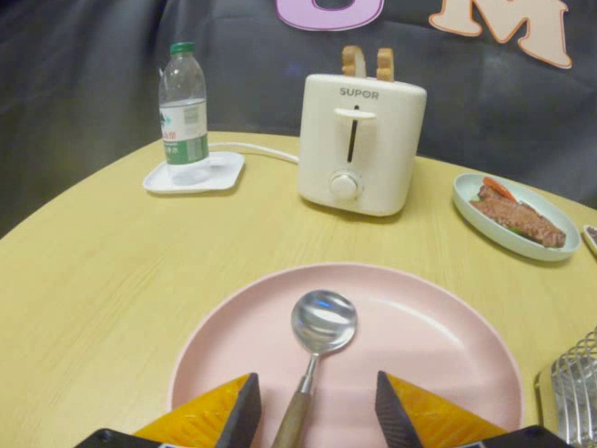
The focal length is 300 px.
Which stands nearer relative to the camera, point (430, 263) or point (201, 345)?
point (201, 345)

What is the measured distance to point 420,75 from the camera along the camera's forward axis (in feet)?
1.728

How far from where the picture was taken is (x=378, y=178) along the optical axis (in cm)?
29.8

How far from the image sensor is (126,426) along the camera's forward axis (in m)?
0.123

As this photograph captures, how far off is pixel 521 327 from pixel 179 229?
367 mm

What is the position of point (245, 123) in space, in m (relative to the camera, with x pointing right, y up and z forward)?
(-0.138, 0.296, 0.714)

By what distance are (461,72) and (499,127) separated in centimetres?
16.4

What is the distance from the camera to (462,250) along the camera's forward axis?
0.952ft

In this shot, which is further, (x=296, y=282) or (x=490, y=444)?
(x=296, y=282)

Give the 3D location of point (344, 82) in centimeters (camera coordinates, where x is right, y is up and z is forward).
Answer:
(4.0, 16.0, 25.8)

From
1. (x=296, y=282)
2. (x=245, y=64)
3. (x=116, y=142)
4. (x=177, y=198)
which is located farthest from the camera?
(x=116, y=142)

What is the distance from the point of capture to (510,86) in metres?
0.454

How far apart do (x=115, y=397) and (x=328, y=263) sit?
7.84 inches

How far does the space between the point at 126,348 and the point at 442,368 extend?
0.233 m

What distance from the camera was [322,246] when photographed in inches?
11.52

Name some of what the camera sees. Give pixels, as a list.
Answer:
- wire cutlery holder (596,386)

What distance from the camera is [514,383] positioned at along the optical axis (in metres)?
0.121

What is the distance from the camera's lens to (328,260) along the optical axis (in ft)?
0.901
